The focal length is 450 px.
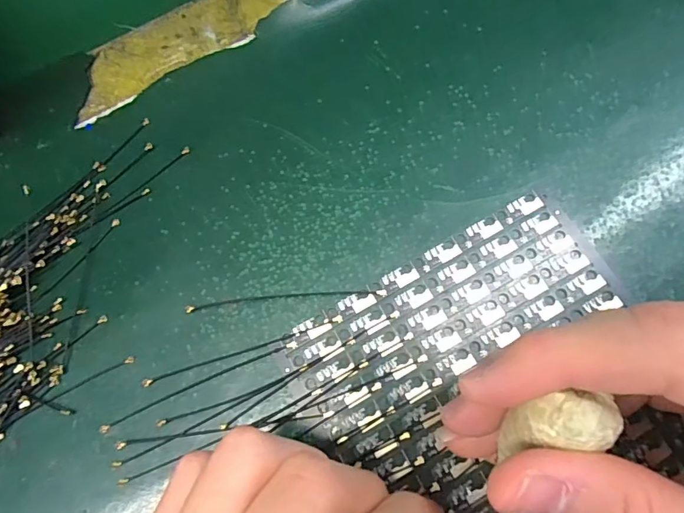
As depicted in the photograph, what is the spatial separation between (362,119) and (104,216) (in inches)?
4.72

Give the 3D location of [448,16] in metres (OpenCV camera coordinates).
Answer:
(0.051, -0.115, 0.217)

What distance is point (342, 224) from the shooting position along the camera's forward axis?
7.42 inches

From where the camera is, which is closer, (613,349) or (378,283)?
(613,349)

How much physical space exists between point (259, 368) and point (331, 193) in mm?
78

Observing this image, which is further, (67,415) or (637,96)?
(637,96)

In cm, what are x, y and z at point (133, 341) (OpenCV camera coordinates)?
(-8.2, 3.3, 17.7)

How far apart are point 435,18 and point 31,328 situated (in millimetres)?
224

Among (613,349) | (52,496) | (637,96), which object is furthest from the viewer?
(637,96)

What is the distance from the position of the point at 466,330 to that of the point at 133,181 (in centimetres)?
15.3

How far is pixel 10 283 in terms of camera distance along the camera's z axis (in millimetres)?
177

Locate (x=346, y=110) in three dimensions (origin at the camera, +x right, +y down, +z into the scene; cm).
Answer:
(0.2, -6.6, 20.5)

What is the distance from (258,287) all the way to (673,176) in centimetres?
17.7

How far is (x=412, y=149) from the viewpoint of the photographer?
0.197m

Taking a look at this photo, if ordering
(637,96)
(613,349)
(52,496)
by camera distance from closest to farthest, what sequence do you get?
(613,349) < (52,496) < (637,96)

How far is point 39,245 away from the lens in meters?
0.187

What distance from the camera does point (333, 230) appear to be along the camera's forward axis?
7.39 inches

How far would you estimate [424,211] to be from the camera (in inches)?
7.42

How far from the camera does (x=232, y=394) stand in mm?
170

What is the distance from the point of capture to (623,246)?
0.179 m

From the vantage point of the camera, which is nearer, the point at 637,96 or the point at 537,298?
the point at 537,298

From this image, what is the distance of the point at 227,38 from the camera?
217 mm
